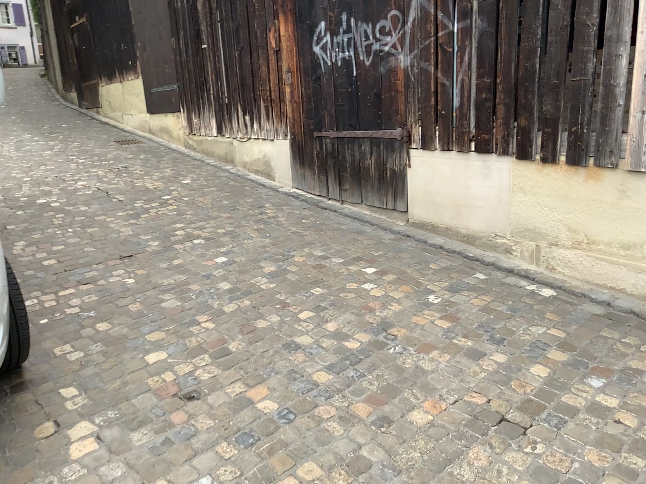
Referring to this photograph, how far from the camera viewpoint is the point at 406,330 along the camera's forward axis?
293 centimetres

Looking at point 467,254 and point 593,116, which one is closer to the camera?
point 593,116

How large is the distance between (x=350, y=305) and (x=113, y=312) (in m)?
1.42

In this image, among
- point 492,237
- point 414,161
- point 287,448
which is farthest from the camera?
point 414,161

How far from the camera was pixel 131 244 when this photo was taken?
437 cm

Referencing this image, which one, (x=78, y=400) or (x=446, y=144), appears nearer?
(x=78, y=400)

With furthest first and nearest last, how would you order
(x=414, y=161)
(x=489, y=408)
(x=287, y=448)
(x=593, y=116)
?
(x=414, y=161)
(x=593, y=116)
(x=489, y=408)
(x=287, y=448)

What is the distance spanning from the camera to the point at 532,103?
3.37 meters

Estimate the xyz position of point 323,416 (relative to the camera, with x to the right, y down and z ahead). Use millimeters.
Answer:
(23, 730, 2254)

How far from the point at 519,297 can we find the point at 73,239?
3.51 metres

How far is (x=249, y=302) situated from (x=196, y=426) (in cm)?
117

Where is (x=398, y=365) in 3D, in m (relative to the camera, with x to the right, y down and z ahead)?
(0.39, 0.60, 2.60)

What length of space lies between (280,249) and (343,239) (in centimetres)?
54

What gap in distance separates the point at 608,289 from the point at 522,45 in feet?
5.21

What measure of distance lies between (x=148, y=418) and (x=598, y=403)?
1900 mm

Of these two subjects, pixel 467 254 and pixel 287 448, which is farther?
pixel 467 254

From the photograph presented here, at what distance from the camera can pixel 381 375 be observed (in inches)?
99.4

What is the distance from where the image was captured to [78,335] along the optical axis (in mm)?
2955

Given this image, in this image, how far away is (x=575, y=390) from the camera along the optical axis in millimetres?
2361

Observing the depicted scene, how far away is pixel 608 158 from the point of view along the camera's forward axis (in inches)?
121

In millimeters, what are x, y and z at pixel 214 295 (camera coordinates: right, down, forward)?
(-659, 338, 3438)

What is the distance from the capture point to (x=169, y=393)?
95.9 inches

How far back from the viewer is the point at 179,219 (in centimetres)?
499
